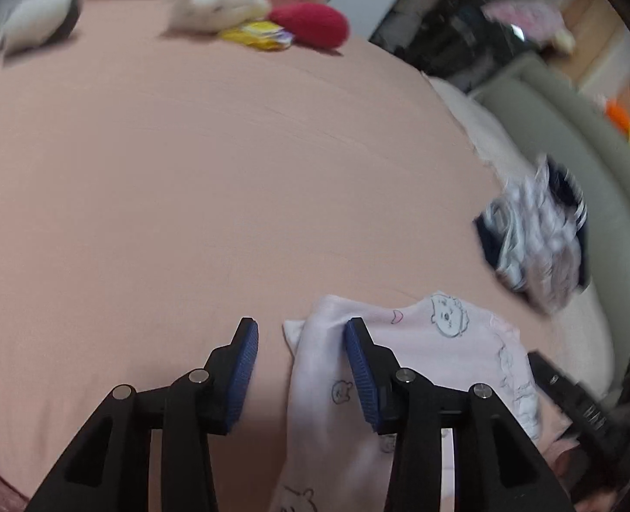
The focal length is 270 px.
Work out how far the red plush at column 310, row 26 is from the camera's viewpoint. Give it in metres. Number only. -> 0.388
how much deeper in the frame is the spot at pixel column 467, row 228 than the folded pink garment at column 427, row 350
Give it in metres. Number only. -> 0.171
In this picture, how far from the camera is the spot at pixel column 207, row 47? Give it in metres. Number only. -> 0.279
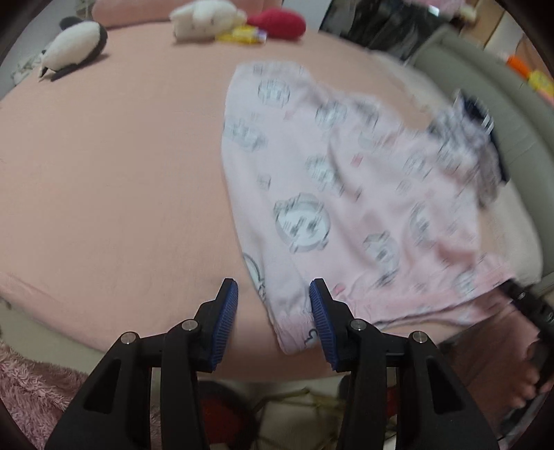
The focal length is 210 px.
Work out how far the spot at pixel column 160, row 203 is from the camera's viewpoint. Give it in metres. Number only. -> 0.132
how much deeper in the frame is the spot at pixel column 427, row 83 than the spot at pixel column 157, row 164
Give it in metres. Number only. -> 0.647
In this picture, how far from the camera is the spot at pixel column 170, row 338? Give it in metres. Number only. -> 0.063
